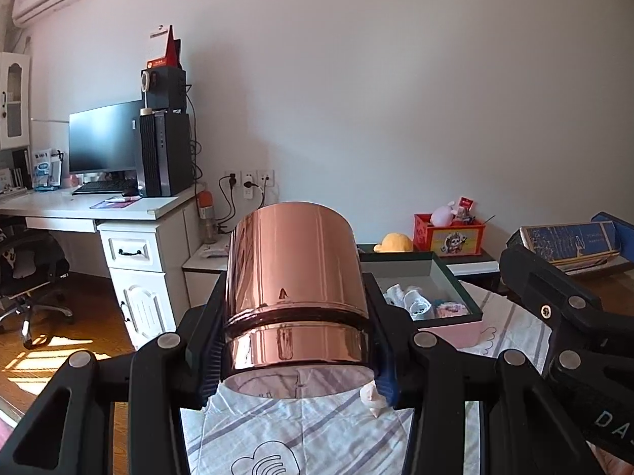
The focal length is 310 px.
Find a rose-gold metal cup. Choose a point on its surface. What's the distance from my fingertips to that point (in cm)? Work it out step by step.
Where the fingertips would meet: at (293, 281), depth ~ 13.1 cm
Rose-gold metal cup: at (295, 306), depth ~ 7.8 cm
Ahead = object depth - fingertip depth = 7.8 - 13.1 = -5.3 cm
Right of the fingertips ~ 0.1 cm
Down from the fingertips ~ -0.7 cm
Straight-line distance = sqrt(ahead**2 + right**2 + down**2) = sqrt((-5.3)**2 + 0.1**2 + (-0.7)**2) = 5.3 cm
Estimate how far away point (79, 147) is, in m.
1.46
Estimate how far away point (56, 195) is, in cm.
147.2
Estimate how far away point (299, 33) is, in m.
1.42
